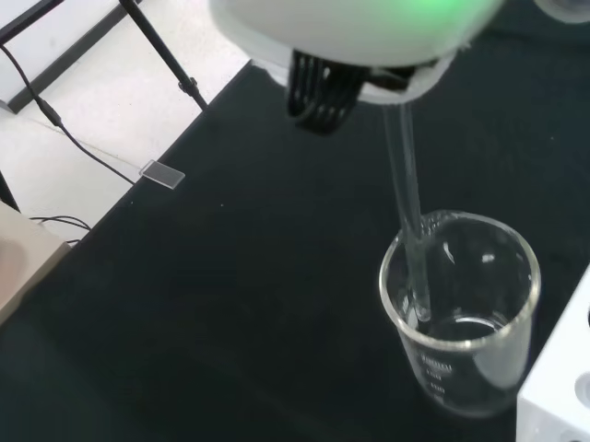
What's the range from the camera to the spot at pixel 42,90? 210.1 centimetres
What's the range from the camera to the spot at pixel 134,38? 213.3 centimetres
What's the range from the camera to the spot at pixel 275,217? 43.0 centimetres
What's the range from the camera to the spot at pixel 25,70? 204.3 centimetres
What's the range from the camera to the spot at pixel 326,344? 35.4 centimetres
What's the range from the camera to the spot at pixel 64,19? 208.7 centimetres
